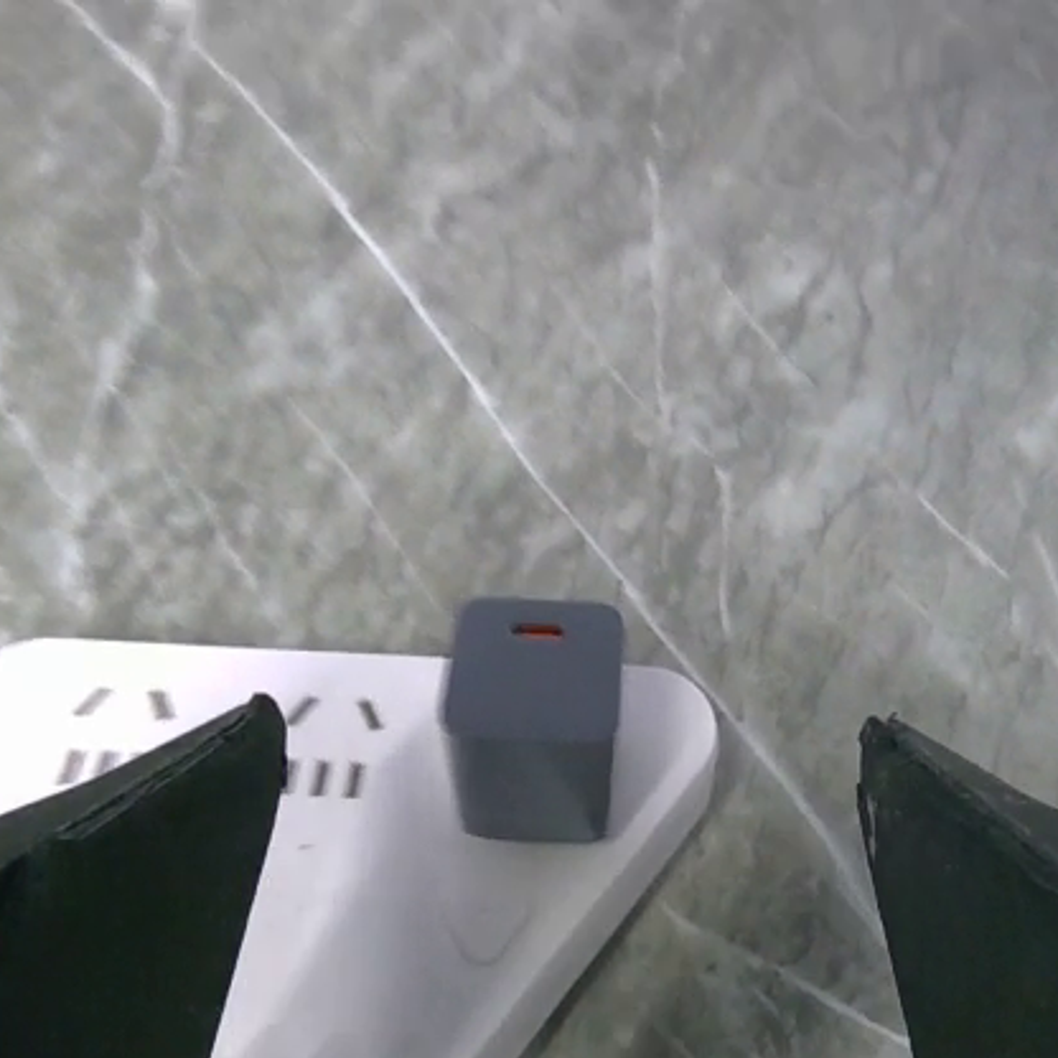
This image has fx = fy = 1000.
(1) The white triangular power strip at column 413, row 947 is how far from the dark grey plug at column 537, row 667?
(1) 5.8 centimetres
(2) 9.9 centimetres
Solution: 1
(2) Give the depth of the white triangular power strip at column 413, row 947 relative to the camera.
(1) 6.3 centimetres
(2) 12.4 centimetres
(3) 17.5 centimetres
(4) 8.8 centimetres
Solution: 3
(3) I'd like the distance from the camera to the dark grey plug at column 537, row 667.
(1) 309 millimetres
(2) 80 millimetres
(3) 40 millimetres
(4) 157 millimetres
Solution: 4
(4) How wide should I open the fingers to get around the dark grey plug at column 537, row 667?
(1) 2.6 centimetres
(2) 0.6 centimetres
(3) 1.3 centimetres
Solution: 1
